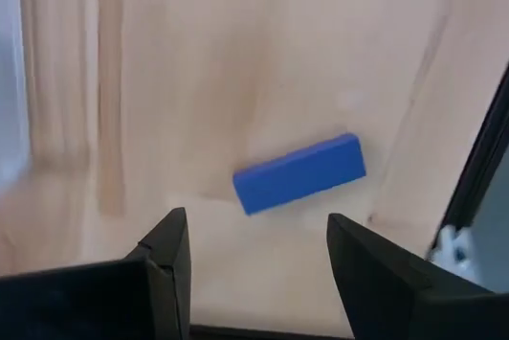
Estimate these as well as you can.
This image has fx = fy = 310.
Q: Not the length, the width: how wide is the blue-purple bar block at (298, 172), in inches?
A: Looks like 1.1 inches.
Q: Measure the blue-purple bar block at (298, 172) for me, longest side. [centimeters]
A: Around 7.7 centimeters long.
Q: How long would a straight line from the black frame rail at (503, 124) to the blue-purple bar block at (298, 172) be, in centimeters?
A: That's roughly 13.0 centimeters.
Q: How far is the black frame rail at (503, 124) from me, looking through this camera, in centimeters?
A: Roughly 18.7 centimeters from the viewpoint.
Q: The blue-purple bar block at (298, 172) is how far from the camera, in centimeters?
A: Depth: 18.1 centimeters.
